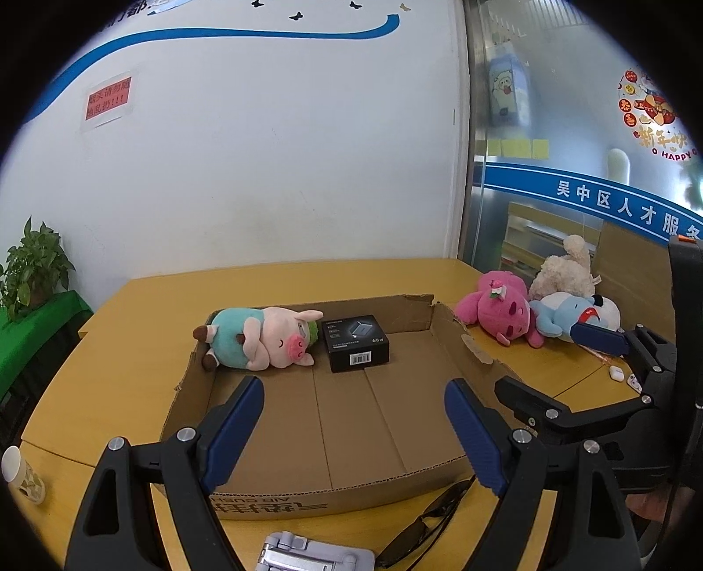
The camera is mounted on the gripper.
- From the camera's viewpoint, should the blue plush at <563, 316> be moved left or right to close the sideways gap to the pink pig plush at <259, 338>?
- Left.
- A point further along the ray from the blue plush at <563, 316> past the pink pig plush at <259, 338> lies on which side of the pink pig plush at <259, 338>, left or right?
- Left.
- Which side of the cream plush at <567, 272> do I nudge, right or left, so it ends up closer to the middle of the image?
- Right.
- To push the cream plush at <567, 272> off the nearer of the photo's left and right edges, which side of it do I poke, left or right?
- Left.
